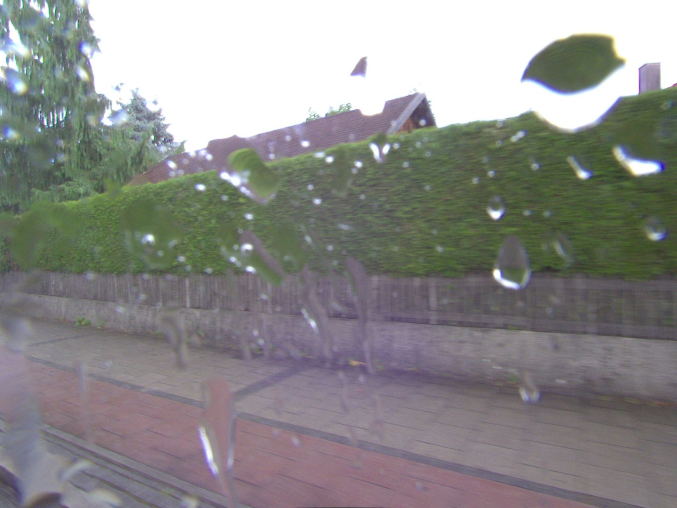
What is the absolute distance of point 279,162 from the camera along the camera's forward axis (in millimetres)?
6145

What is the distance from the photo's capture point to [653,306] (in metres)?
3.63

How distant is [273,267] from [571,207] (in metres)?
3.71

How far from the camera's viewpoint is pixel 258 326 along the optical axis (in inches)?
235

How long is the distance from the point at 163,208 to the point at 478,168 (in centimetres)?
524

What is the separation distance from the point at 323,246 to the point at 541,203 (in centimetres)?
260

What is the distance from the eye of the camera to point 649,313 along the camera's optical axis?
3.69 m

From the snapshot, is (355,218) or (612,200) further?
(355,218)

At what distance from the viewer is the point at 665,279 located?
357 cm

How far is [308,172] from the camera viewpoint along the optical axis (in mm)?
5570

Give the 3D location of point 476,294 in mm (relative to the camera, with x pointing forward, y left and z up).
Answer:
(4413, -1473, -419)

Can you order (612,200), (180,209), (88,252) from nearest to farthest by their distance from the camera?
(612,200) < (180,209) < (88,252)

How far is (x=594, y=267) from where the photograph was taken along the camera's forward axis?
150 inches

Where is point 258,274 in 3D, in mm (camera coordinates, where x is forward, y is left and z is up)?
(6030, 1154, -294)

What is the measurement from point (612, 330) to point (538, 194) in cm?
137

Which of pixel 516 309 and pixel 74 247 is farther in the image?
pixel 74 247

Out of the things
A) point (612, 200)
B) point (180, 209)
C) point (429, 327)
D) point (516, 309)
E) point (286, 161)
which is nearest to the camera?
point (612, 200)

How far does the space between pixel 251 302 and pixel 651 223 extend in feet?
15.8

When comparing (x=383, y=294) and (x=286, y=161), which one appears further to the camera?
(x=286, y=161)

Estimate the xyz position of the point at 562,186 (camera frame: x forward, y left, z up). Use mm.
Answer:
(3878, -2089, 604)

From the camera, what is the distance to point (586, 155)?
3780mm

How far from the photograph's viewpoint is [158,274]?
7.37 m

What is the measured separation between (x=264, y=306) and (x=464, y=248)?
3000 millimetres
